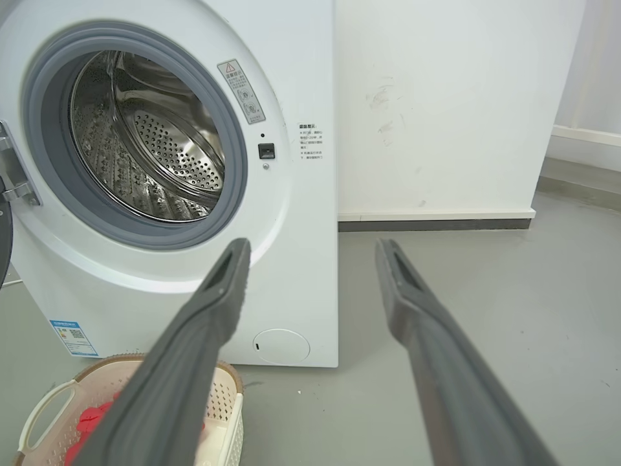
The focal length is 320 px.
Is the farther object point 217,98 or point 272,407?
point 272,407

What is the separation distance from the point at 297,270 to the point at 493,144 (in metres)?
0.810

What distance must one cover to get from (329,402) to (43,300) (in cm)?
60.7

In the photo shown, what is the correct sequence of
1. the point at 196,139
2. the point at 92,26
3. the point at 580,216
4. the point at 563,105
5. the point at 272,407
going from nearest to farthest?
the point at 92,26, the point at 272,407, the point at 196,139, the point at 580,216, the point at 563,105

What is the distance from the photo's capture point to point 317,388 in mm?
662

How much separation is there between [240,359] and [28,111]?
1.844ft

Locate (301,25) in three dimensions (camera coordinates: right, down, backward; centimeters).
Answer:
(-1.0, -23.4, -35.5)

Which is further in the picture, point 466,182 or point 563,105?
point 563,105

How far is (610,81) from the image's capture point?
1262 millimetres

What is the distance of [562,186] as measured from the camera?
1335 mm

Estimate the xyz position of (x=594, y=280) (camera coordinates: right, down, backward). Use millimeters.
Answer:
(797, 134, -884)

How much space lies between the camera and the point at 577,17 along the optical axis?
791mm

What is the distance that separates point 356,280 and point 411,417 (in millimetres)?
405

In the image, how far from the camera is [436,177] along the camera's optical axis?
41.13 inches

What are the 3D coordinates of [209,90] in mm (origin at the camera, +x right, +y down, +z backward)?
(-133, -186, -413)

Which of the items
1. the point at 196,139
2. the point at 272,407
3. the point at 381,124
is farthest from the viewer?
the point at 381,124

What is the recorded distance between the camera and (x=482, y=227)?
3.676 ft

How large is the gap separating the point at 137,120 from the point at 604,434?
1200 millimetres

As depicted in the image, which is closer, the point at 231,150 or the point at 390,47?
the point at 231,150

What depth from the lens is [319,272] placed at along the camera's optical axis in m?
0.534

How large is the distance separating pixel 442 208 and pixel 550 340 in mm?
507

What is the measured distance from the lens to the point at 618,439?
0.538 m

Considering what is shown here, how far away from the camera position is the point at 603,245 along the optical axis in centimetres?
101.5
